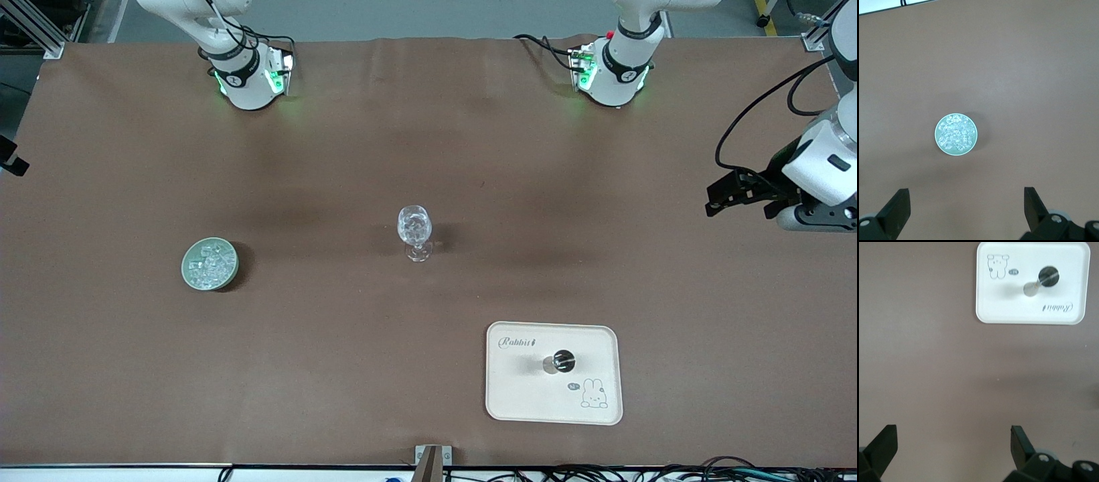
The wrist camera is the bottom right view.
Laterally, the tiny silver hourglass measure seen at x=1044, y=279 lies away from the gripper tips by 18.2 cm right.
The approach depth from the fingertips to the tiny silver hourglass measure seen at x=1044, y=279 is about 28.1 cm.
